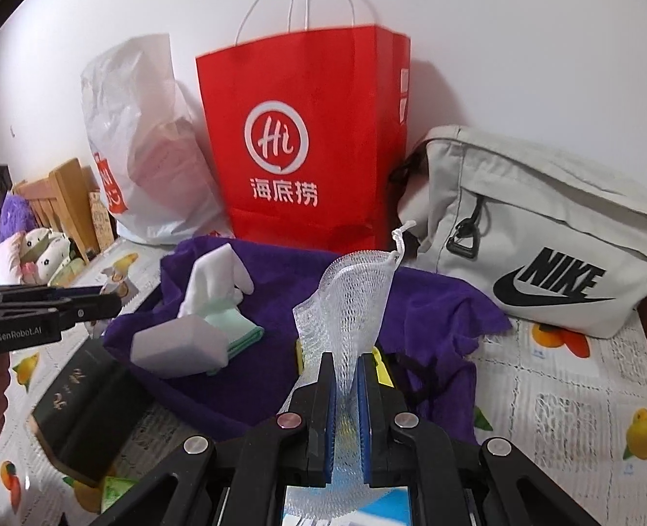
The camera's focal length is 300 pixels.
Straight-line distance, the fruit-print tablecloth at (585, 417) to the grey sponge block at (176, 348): 37.5 centimeters.
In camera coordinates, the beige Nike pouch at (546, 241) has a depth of 22.4 centimeters.
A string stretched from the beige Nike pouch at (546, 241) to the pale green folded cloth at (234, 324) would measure 31.1 centimeters.
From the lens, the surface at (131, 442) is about 19.9 centimeters away.
